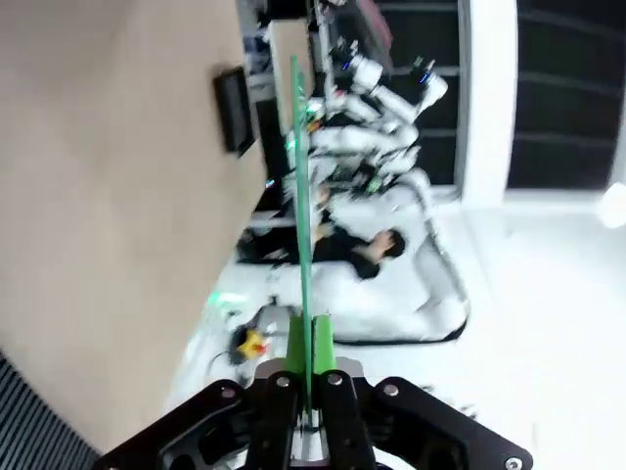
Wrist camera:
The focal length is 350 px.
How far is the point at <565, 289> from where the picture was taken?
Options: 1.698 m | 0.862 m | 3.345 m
3.345 m
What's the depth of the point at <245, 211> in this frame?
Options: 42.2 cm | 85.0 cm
85.0 cm
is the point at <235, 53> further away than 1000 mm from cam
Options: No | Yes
No
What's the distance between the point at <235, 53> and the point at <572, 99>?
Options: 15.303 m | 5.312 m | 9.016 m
5.312 m
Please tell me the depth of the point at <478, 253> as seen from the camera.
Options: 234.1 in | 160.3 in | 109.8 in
160.3 in
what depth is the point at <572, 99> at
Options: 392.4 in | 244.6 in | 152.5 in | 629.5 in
152.5 in
